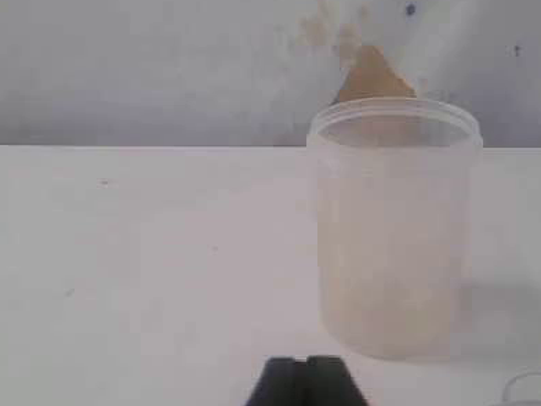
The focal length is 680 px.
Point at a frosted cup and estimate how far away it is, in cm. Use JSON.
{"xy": [395, 158], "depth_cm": 34.7}
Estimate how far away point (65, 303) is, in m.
0.480
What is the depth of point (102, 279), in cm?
50.6
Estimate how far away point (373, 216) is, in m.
0.362
